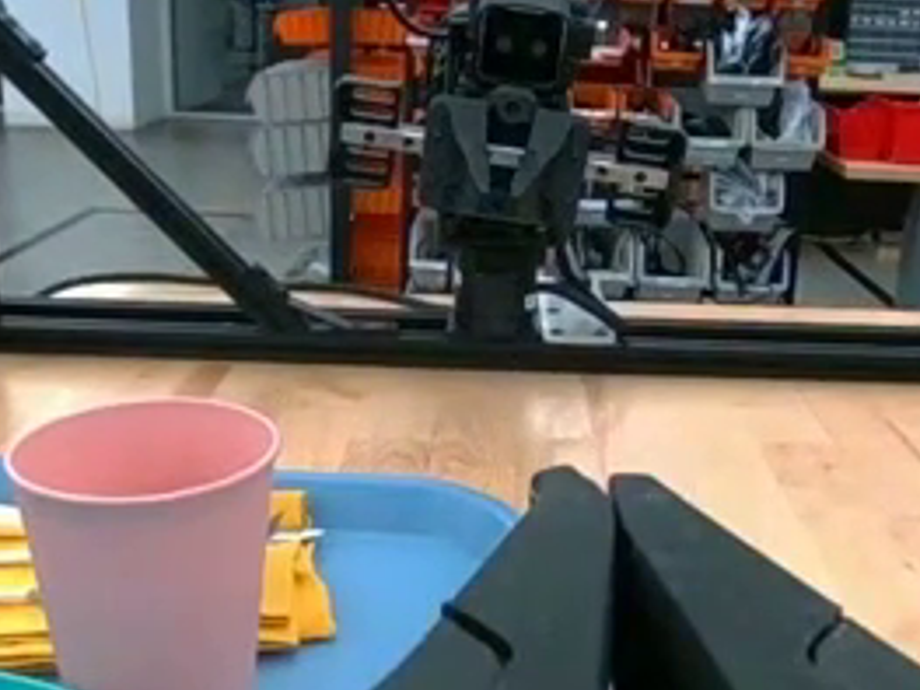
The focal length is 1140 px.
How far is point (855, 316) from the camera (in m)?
0.873
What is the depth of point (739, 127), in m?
2.317
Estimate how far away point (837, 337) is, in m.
0.818
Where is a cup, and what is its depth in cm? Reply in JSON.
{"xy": [190, 523], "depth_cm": 33.6}
